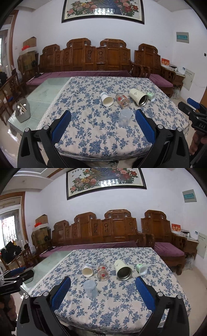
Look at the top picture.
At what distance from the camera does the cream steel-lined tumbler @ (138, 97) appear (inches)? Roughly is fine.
approx. 18 inches
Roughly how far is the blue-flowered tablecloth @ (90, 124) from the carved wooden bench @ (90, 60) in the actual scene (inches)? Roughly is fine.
approx. 53 inches
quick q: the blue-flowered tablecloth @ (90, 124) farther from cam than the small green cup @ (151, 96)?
no
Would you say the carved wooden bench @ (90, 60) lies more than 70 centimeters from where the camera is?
yes
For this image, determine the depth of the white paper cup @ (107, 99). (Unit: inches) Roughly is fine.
approx. 19 inches
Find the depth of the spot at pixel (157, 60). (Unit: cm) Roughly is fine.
approx. 146 centimeters
